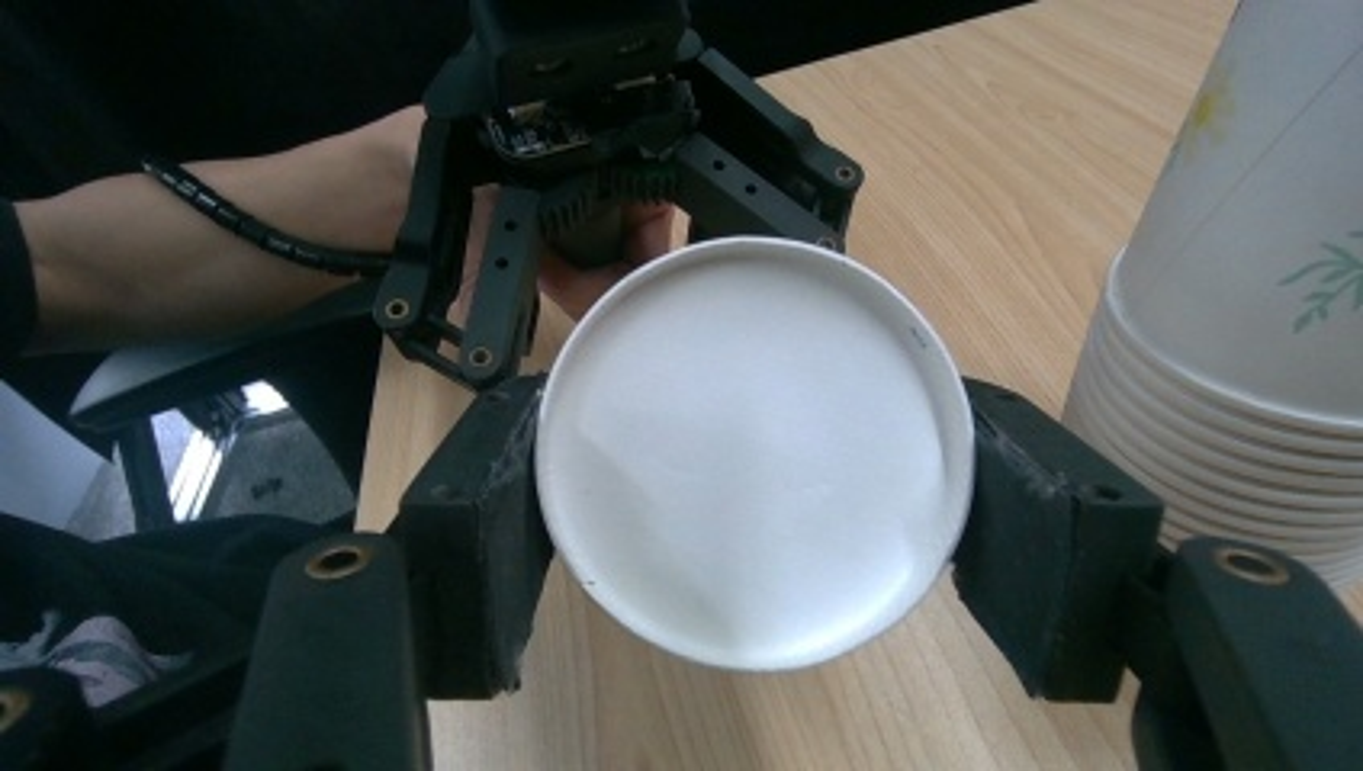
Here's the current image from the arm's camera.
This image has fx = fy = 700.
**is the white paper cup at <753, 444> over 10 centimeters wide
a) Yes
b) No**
b

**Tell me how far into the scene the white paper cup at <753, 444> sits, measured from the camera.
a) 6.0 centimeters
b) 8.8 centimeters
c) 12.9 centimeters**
b

